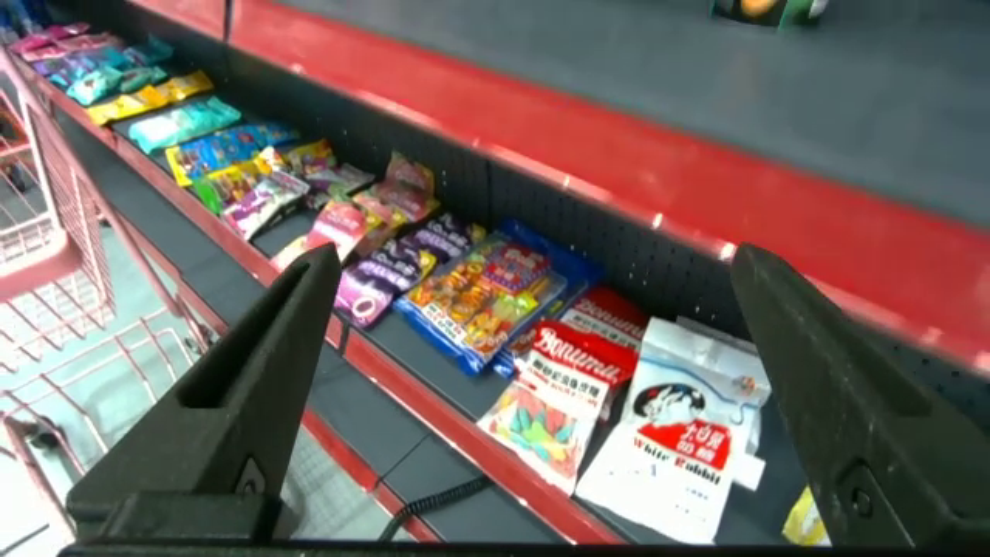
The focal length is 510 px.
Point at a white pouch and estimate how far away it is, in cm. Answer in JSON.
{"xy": [681, 418], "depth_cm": 52.6}
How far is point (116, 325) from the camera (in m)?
1.361
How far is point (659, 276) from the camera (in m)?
0.673
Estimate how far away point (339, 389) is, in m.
1.088
